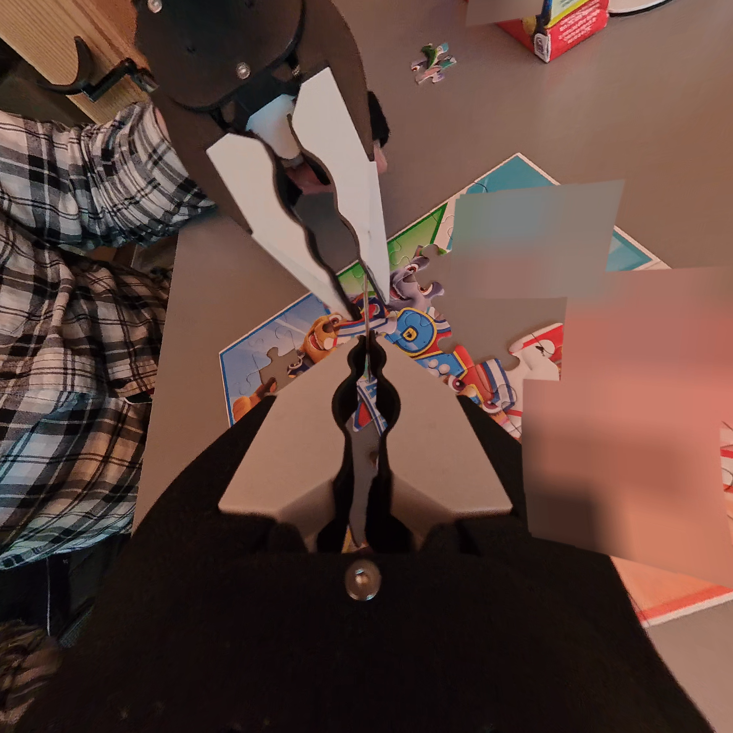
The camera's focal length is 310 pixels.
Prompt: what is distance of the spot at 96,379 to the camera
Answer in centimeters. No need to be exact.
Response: The camera is 29 cm from the spot at 96,379.

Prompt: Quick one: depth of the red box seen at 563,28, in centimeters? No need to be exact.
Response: It's 21 cm away.

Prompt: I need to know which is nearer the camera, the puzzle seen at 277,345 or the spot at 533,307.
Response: The spot at 533,307 is closest.

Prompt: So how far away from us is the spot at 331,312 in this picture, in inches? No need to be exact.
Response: The camera is 9 in from the spot at 331,312.

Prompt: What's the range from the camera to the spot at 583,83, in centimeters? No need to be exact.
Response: I'd say 20 cm.

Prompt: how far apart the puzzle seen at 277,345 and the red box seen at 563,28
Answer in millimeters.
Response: Roughly 292 mm in a straight line.

